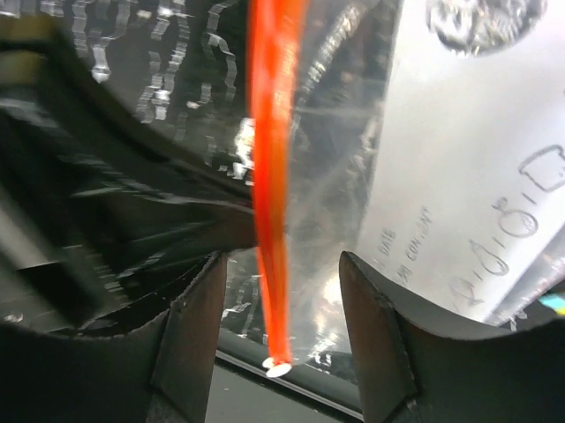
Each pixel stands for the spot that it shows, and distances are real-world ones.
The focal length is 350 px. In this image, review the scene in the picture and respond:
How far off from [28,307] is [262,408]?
0.965 feet

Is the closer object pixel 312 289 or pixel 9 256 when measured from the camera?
pixel 9 256

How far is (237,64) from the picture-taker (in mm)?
296

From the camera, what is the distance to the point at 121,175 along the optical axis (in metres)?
0.105

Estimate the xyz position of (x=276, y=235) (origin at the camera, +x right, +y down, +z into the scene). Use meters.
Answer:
(-0.004, 0.009, 0.156)

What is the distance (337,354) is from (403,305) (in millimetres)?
257

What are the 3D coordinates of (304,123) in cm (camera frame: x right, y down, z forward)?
(1.5, -7.7, 29.3)

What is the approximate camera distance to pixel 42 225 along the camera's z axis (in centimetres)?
9.8

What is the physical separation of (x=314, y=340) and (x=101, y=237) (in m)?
0.246

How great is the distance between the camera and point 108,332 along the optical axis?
0.067 meters

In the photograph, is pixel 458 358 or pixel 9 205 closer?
pixel 458 358

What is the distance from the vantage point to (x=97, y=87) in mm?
113

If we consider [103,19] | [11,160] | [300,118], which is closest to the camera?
[11,160]

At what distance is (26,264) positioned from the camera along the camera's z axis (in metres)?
0.102

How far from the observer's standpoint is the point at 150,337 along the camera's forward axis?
6.7 centimetres

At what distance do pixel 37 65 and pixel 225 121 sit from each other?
226 mm

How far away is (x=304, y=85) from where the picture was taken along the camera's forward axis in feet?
0.943
